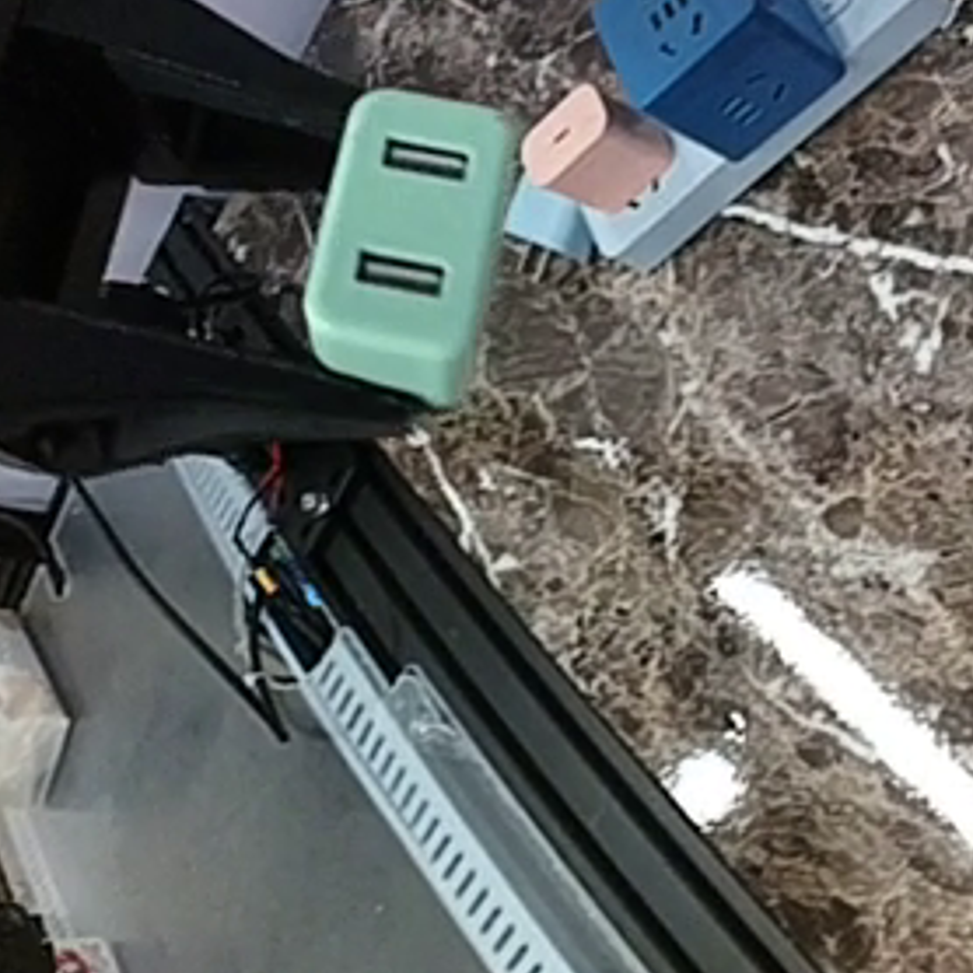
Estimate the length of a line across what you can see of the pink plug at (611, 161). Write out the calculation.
Actual size ≈ 5.3 cm
Opposite edges: (539, 119), (654, 186)
Size in pixels = √((654 - 539)² + (186 - 119)²) = 133 px
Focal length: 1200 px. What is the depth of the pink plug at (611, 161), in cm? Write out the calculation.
Distance = focal length × actual size / size in pixels = 1200 × 5.3 / 133 = 47.8 cm
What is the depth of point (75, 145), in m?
0.210
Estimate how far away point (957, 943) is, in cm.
35.3
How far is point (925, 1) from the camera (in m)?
0.412
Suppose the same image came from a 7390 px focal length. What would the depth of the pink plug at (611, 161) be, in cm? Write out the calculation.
Distance = focal length × actual size / size in pixels = 7390 × 5.3 / 133 = 294.5 cm
